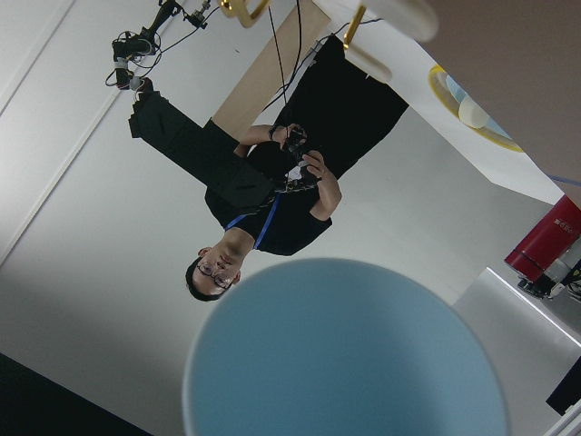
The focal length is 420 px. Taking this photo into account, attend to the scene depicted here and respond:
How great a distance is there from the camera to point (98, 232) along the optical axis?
96.45 inches

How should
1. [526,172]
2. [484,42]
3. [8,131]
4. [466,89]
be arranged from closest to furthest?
[484,42] → [466,89] → [526,172] → [8,131]

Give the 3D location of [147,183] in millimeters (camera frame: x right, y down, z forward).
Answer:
(-816, -210, 2404)

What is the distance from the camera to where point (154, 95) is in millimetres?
1087

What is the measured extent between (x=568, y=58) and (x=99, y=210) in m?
2.455

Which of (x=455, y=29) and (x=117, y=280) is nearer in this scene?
(x=455, y=29)

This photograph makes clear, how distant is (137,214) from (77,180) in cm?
37.0

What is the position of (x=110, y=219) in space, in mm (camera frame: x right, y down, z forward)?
(-1042, -3, 2437)

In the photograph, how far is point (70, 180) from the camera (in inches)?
92.57

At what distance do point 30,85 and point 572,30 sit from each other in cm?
250.2

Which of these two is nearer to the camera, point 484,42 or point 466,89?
point 484,42

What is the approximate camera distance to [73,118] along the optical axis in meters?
2.258

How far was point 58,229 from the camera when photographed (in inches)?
95.35

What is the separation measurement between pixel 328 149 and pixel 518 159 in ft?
2.428

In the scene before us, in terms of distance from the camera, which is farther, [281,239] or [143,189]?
[143,189]

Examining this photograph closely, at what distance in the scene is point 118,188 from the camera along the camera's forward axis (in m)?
2.394

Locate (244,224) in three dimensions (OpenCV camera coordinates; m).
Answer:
(-0.187, 0.020, 1.714)

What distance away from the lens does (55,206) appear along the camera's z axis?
238.4 cm

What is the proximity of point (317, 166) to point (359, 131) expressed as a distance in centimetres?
24.9

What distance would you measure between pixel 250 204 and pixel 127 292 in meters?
1.706

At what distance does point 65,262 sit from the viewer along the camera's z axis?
2478 mm

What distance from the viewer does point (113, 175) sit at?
2371mm

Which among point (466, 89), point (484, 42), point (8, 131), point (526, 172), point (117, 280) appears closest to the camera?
point (484, 42)
